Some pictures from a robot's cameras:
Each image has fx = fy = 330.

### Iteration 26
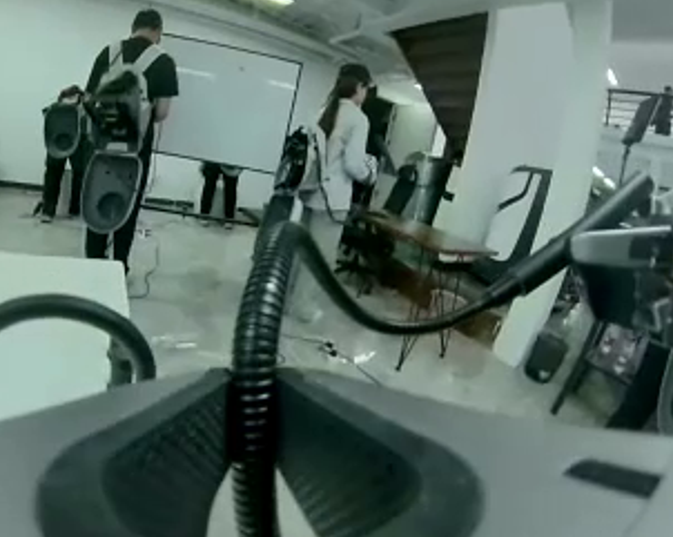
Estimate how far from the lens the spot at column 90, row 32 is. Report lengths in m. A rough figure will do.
2.4m


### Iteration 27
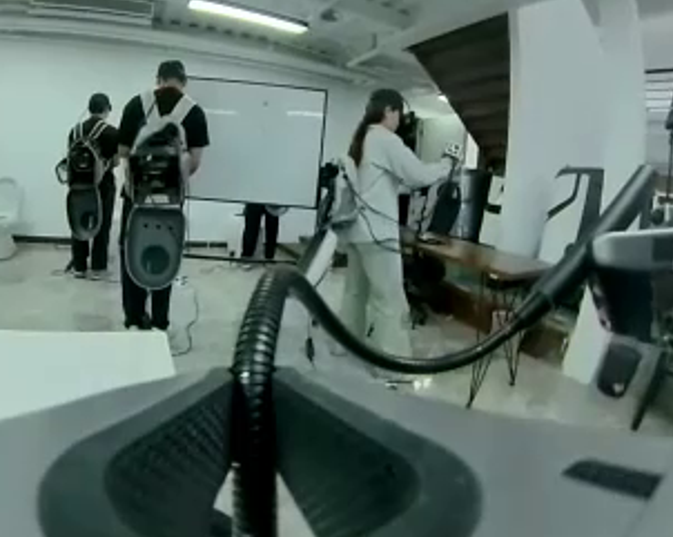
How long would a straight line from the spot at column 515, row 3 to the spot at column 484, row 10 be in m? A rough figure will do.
0.3m

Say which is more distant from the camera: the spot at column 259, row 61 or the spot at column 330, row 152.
the spot at column 330, row 152

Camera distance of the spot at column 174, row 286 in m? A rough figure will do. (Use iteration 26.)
2.0m

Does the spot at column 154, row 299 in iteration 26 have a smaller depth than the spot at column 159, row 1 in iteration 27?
yes

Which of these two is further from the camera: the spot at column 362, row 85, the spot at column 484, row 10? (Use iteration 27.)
the spot at column 362, row 85

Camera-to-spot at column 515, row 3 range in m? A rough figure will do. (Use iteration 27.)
2.1m

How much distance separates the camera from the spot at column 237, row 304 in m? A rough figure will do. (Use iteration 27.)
2.5m

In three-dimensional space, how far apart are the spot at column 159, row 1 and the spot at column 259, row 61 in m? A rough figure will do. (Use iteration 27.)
1.4m

